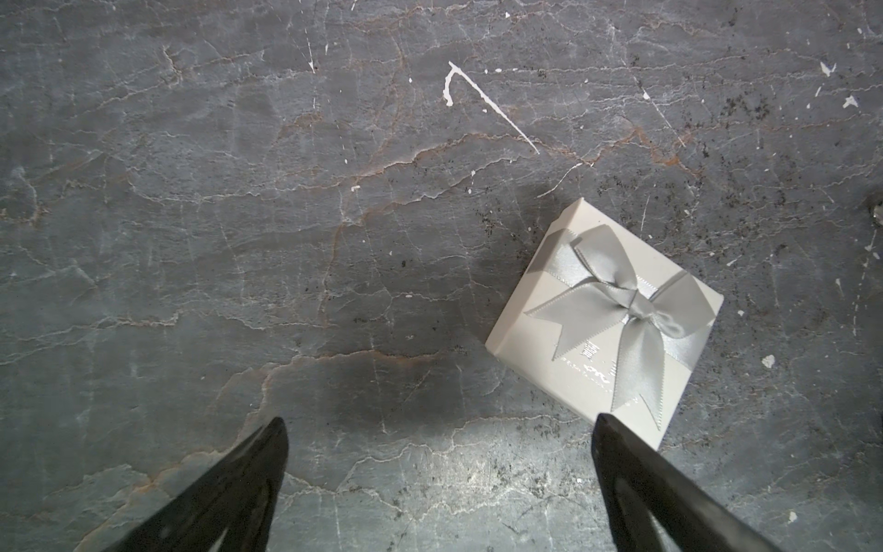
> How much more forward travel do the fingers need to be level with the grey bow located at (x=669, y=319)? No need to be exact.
0.04 meters
